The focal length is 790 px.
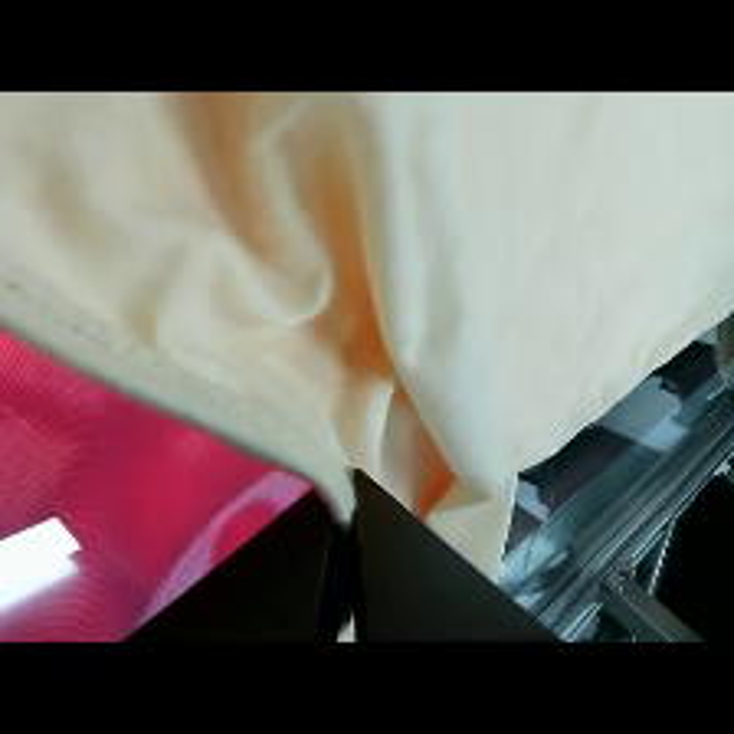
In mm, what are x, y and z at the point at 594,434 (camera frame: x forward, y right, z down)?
(498, 160, 35)

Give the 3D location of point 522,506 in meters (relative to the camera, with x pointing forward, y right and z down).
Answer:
(0.430, 0.099, 0.069)

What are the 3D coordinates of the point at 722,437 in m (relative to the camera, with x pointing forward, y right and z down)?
(0.699, 0.338, 0.052)

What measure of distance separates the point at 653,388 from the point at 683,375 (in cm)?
4.3

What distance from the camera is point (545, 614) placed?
502 millimetres

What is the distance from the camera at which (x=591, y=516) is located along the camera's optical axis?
0.536 meters

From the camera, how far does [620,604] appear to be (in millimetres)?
509

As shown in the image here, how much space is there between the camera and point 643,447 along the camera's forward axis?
21.51 inches

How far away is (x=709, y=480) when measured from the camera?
65.3 cm

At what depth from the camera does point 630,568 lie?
1.771ft

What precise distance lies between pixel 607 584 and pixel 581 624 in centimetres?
3.1

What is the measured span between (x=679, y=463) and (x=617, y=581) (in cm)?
16.3

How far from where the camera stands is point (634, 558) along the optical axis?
55.1cm

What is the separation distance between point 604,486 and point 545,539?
94 millimetres

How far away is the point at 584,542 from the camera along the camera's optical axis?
54.0 centimetres

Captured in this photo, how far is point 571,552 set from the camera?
0.529 m

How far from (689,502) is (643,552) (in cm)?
8.8

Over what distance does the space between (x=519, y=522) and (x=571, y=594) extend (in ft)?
0.416
